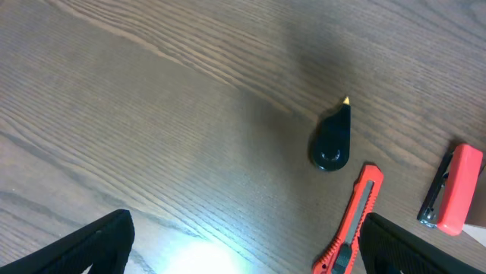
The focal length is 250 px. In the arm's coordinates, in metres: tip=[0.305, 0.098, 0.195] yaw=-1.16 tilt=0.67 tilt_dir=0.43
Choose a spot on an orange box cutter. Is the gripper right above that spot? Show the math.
Orange box cutter: at (336, 261)
Spot straight below the gripper: (246, 202)
Offset right in the picture ≈ 0.101 m
Offset up in the picture ≈ -0.063 m
Picture right, in the arm's axes = (cos(yaw), sin(yaw)) = (cos(-1.16), sin(-1.16)) = (0.399, -0.917)
Picture up, in the arm's axes = (-sin(yaw), cos(yaw)) = (0.917, 0.399)
Move = offset right · picture right + offset up · picture up = 0.101 · (0.399, -0.917) + (-0.063) · (0.917, 0.399) = (-0.017, -0.118) m
New position = tip + move = (0.305, 0.098) + (-0.017, -0.118) = (0.288, -0.020) m
Length of the move = √((-0.017)² + (-0.118)²) = 0.119 m
Lined up (within 0.02 m)? 0.119 ≥ 0.02, so no
